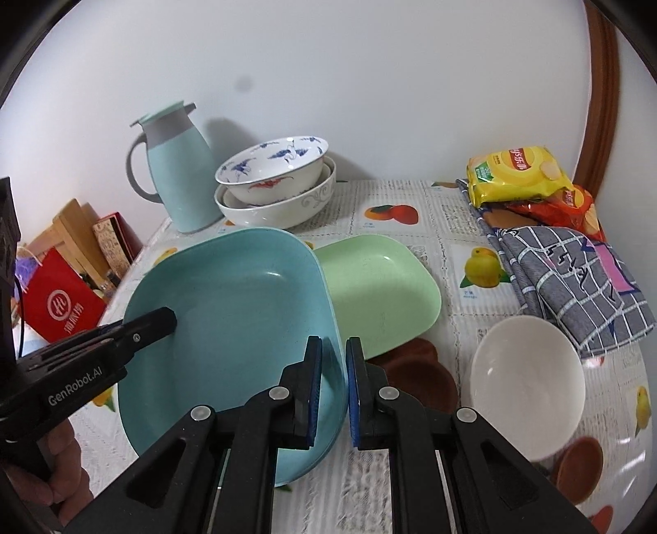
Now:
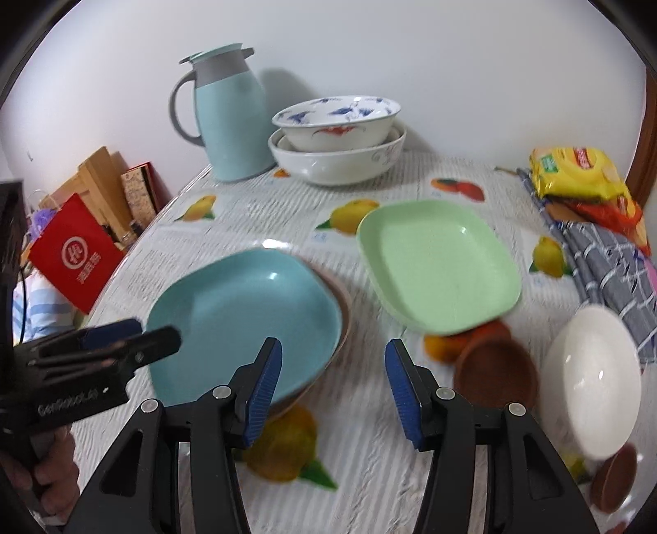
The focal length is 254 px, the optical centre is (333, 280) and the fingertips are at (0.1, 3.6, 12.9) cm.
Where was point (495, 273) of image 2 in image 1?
[417, 296]
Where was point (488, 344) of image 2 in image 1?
[406, 364]
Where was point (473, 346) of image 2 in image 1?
[392, 367]
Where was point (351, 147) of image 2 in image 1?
[283, 196]
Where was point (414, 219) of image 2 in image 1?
[342, 257]
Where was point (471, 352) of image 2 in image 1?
[390, 372]
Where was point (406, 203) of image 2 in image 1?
[336, 241]
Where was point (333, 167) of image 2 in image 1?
[271, 216]
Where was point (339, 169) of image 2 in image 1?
[277, 217]
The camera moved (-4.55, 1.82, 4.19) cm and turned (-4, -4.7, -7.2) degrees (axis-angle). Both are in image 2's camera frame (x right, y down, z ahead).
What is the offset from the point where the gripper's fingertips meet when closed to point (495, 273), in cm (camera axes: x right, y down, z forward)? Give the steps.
In image 1: (417, 296)
Lens distortion: too large to triangulate
Depth: about 21.8 cm
Right of the camera: about 16.2 cm
Down from the camera: about -0.7 cm
Offset = (right, down, depth) - fingertips = (16.2, -0.7, 21.8) - (0.1, 3.6, 12.9) = (16.1, -4.3, 8.9) cm
Between the fingers? no
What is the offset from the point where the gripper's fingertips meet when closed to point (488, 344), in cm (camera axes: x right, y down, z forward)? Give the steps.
In image 1: (406, 364)
Lens distortion: too large to triangulate
Depth: about 15.3 cm
Right of the camera: about 11.0 cm
Down from the camera: about 4.6 cm
Offset = (right, down, depth) - fingertips = (11.0, 4.6, 15.3) - (0.1, 3.6, 12.9) = (10.9, 1.0, 2.4) cm
Between the fingers? no
